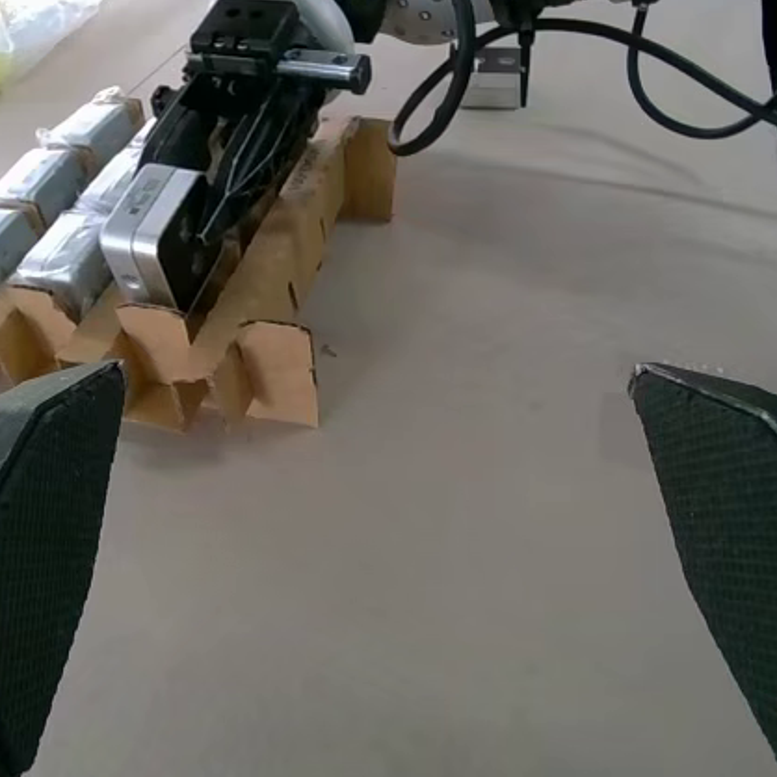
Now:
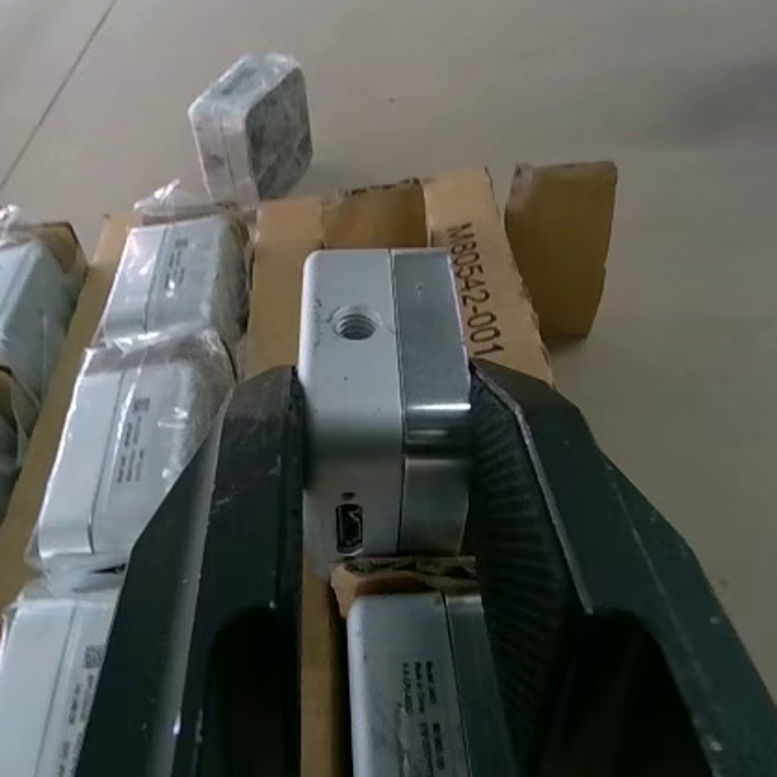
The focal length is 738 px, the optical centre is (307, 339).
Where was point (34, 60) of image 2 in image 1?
[187, 13]
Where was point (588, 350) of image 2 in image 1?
[380, 225]
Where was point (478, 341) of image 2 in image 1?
[290, 185]
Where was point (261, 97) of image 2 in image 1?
hidden
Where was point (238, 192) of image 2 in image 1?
hidden
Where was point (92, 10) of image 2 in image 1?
out of view
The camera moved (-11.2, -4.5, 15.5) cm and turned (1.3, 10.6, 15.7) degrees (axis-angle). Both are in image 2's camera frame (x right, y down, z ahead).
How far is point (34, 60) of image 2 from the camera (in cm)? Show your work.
Same point in image 1: (187, 13)
Lens distortion: small
Without the rotation = (187, 13) rotated by (-1.3, -10.6, -15.7) degrees = (-44, 80)
Parallax in x = -44 - 34 = -78 px
Pixels from centre = -44 - 307 = -351 px
Depth = (focal length * move right - pixels from centre * move ahead) / parallax = (738 * (-11.2) - (-351) * 15.5) / (-78) = (-8265.6 - (-5440.5)) / (-78) = -2825.1 / (-78) = 36.2 cm
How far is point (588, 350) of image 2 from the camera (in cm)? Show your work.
Same point in image 1: (380, 225)
Lens distortion: small
Without the rotation = (380, 225) rotated by (-1.3, -10.6, -15.7) degrees = (213, 245)
Parallax in x = 213 - 588 = -375 px
Pixels from centre = 213 - 307 = -94 px
Depth = (focal length * move right - pixels from centre * move ahead) / parallax = (738 * (-11.2) - (-94) * 15.5) / (-375) = (-8265.6 - (-1457)) / (-375) = -6808.6 / (-375) = 18.2 cm
